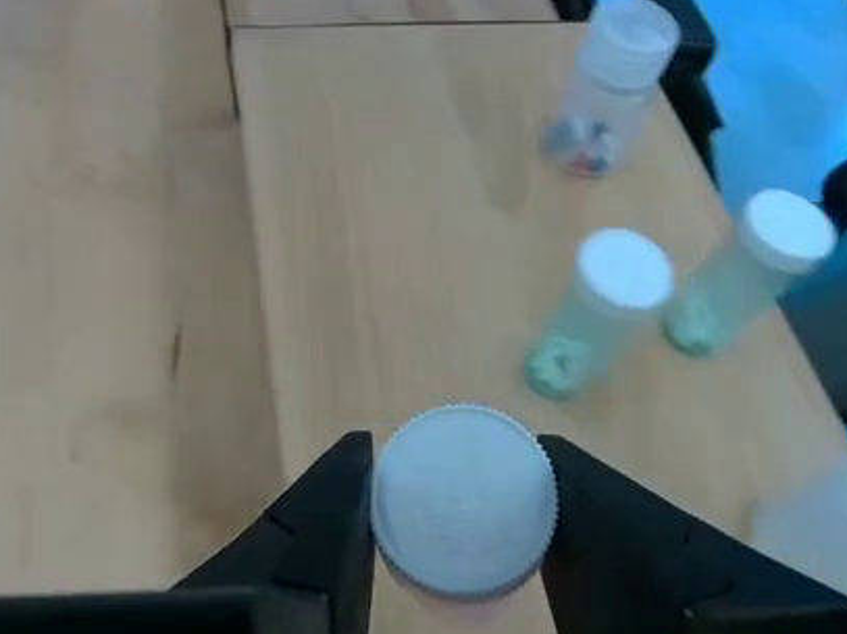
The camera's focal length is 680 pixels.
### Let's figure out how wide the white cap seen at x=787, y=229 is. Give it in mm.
Somewhere near 27mm.

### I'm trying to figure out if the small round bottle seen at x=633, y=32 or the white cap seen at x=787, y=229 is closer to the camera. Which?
Pretty sure it's the white cap.

